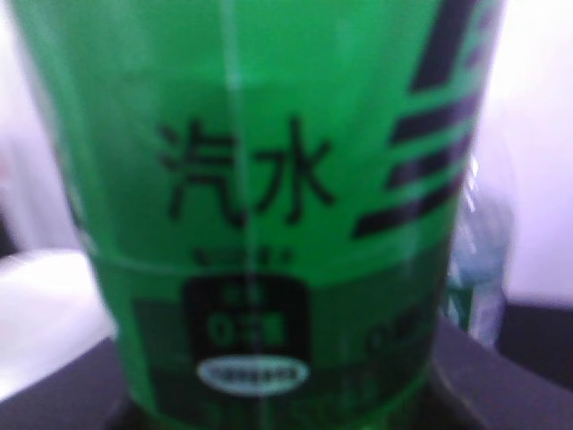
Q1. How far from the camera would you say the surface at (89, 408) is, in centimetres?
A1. approximately 5.9 centimetres

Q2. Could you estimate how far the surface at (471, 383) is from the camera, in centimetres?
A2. approximately 6.4 centimetres

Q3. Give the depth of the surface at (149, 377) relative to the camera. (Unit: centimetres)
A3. approximately 6.7 centimetres

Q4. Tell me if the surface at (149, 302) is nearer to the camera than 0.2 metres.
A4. yes

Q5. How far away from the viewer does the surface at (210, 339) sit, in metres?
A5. approximately 0.062 metres

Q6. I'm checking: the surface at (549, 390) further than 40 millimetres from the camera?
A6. yes

